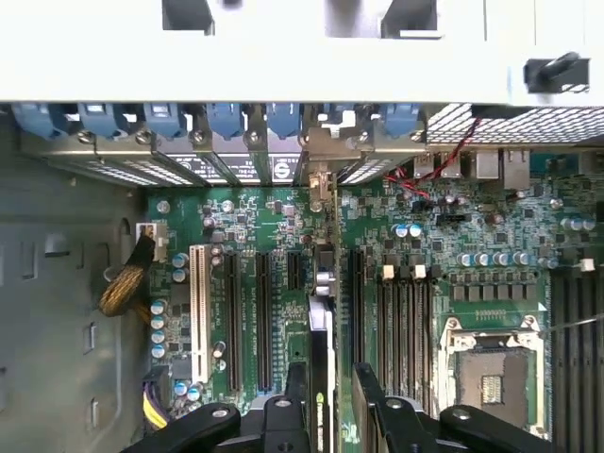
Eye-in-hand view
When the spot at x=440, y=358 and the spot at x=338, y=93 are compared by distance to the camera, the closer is the spot at x=338, y=93.
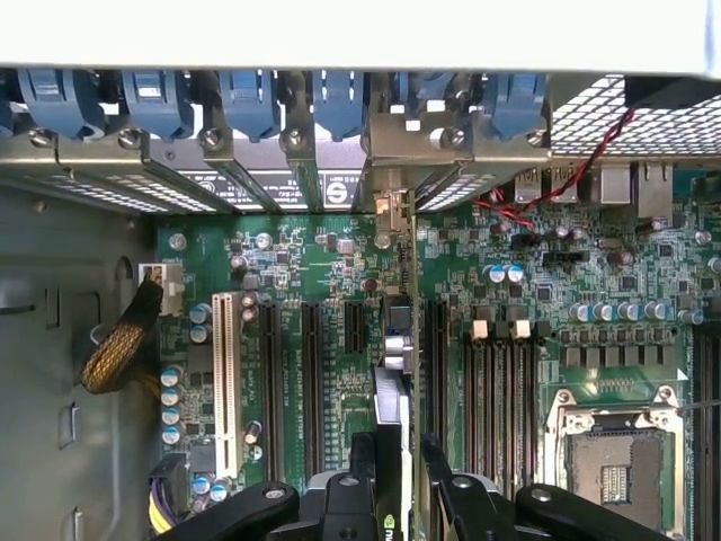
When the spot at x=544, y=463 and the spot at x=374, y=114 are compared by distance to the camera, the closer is the spot at x=374, y=114.
